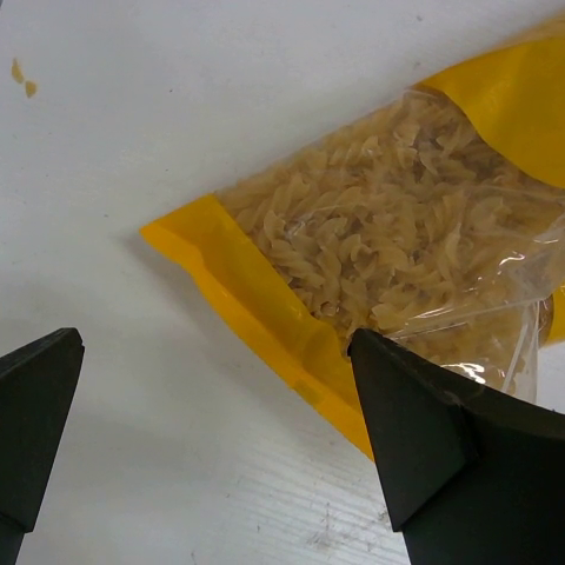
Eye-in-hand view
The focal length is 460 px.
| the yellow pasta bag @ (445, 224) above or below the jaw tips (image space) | above |
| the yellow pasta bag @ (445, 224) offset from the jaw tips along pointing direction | 46 millimeters |
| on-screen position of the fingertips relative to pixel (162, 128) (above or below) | below |
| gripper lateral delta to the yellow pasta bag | 83 millimeters to the right |
